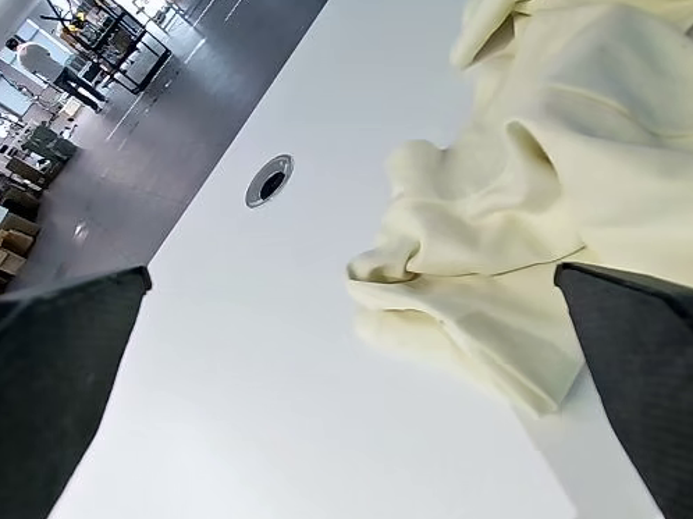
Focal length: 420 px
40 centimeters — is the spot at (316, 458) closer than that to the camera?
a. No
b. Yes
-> b
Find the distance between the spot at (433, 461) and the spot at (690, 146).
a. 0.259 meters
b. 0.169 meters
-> b
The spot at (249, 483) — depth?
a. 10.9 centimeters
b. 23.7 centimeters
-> b
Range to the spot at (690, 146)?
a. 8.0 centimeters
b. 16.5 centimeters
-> b
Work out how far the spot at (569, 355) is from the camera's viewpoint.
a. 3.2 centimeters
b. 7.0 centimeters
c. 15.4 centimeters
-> c
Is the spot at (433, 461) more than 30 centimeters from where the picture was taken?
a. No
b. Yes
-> a
